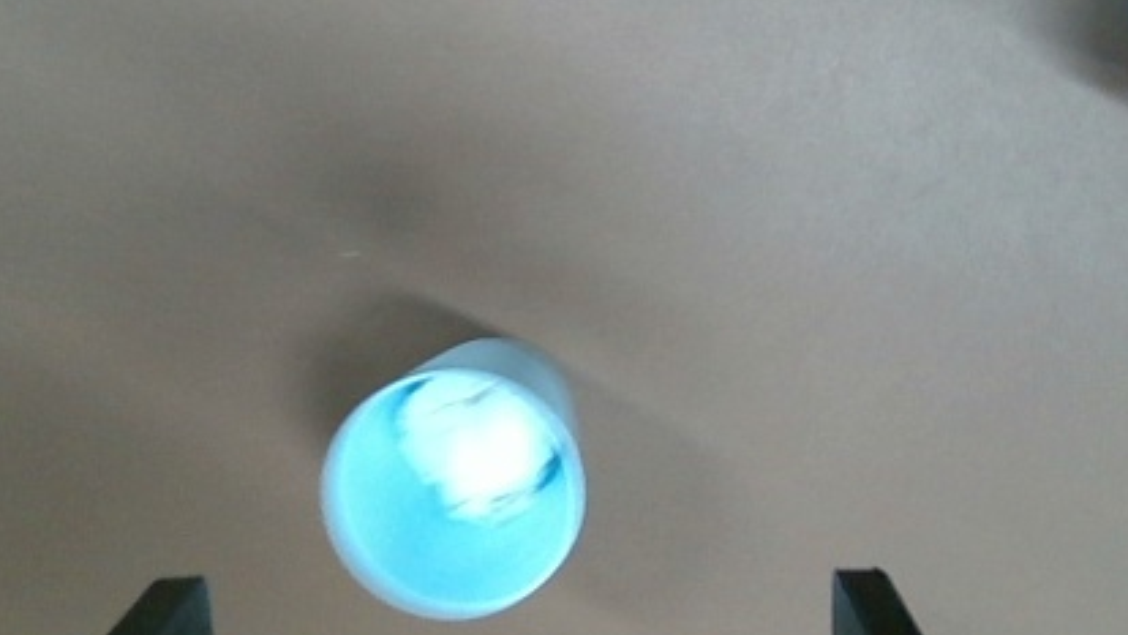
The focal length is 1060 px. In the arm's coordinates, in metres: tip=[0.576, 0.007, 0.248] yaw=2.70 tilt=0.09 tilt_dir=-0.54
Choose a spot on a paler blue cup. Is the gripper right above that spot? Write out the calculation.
Paler blue cup: at (453, 475)
Going straight down, the gripper lands at: (614, 298)
Error right in the image ≈ -0.055 m
Error up in the image ≈ -0.058 m
Image right, in the arm's axes = (cos(yaw), sin(yaw)) = (cos(2.70), sin(2.70)) = (-0.904, 0.427)
Image up, in the arm's axes = (-sin(yaw), cos(yaw)) = (-0.427, -0.904)
Move = error right × image right + error up × image up = -0.055 × (-0.904, 0.427) + (-0.058) × (-0.427, -0.904) = (0.074, 0.029) m
Goal = tip + move = (0.576, 0.007) + (0.074, 0.029) = (0.650, 0.036) m
Distance to move = √(0.074² + 0.029²) = 0.079 m
Lined up (within 0.02 m)? 0.079 ≥ 0.02, so no
